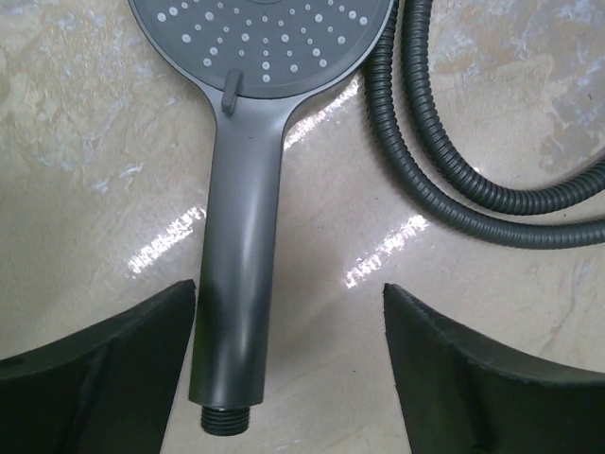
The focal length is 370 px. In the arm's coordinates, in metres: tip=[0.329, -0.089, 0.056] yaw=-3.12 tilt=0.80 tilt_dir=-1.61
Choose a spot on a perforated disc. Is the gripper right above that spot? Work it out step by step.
Perforated disc: pixel (290, 46)
Spot straight below the gripper: (286, 273)
Error right in the picture ≈ 0.001 m
Error up in the picture ≈ 0.104 m
Picture right, in the arm's axes = (cos(yaw), sin(yaw)) = (cos(-3.12), sin(-3.12)) = (-1.000, -0.022)
Picture up, in the arm's axes = (-sin(yaw), cos(yaw)) = (0.022, -1.000)
Move = error right * picture right + error up * picture up = 0.001 * (-1.000, -0.022) + 0.104 * (0.022, -1.000) = (0.001, -0.104) m
New position = tip + move = (0.329, -0.089) + (0.001, -0.104) = (0.330, -0.193) m
Distance to move = sqrt(0.001^2 + (-0.104)^2) = 0.104 m
Lined up (within 0.02 m)? 0.104 >= 0.02, so no
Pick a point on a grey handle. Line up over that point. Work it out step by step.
Grey handle: pixel (232, 322)
Spot straight below the gripper: (286, 273)
Error right in the picture ≈ -0.022 m
Error up in the picture ≈ -0.012 m
Picture right, in the arm's axes = (cos(yaw), sin(yaw)) = (cos(-3.12), sin(-3.12)) = (-1.000, -0.022)
Picture up, in the arm's axes = (-sin(yaw), cos(yaw)) = (0.022, -1.000)
Move = error right * picture right + error up * picture up = -0.022 * (-1.000, -0.022) + (-0.012) * (0.022, -1.000) = (0.022, 0.012) m
New position = tip + move = (0.329, -0.089) + (0.022, 0.012) = (0.351, -0.077) m
Distance to move = sqrt(0.022^2 + 0.012^2) = 0.025 m
Lined up to begin with (within 0.02 m)? 0.025 >= 0.02, so no
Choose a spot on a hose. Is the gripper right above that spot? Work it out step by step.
Hose: pixel (503, 232)
Spot straight below the gripper: (286, 273)
Error right in the picture ≈ 0.112 m
Error up in the picture ≈ 0.022 m
Picture right, in the arm's axes = (cos(yaw), sin(yaw)) = (cos(-3.12), sin(-3.12)) = (-1.000, -0.022)
Picture up, in the arm's axes = (-sin(yaw), cos(yaw)) = (0.022, -1.000)
Move = error right * picture right + error up * picture up = 0.112 * (-1.000, -0.022) + 0.022 * (0.022, -1.000) = (-0.112, -0.024) m
New position = tip + move = (0.329, -0.089) + (-0.112, -0.024) = (0.217, -0.113) m
Distance to move = sqrt((-0.112)^2 + (-0.024)^2) = 0.115 m
Lined up (within 0.02 m)? 0.115 >= 0.02, so no
